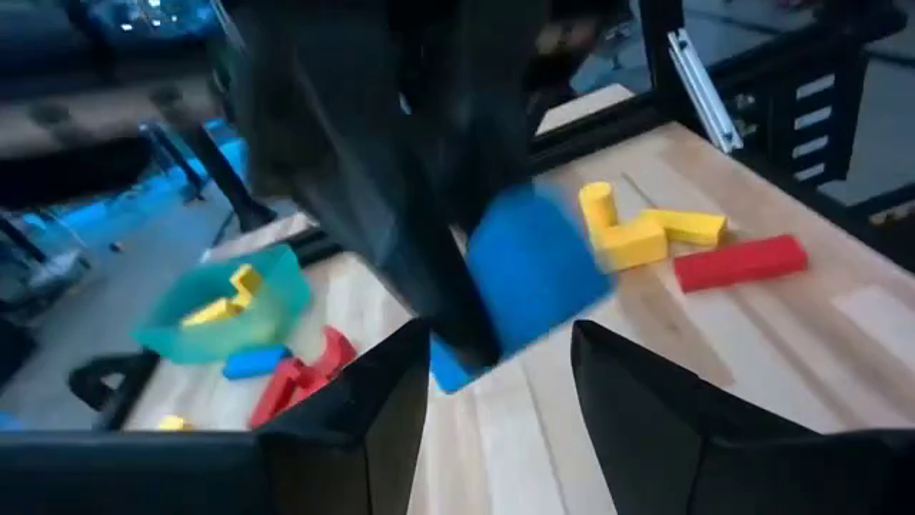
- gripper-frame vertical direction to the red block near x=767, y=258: down
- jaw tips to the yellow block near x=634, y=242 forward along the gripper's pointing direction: 28.8 cm
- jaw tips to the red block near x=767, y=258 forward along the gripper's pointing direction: 23.6 cm
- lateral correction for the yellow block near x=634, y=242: right: 13.9 cm
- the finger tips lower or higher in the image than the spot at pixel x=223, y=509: higher
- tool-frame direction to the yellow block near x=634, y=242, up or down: down
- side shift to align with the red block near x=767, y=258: right: 22.3 cm
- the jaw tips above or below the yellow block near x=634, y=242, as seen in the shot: below
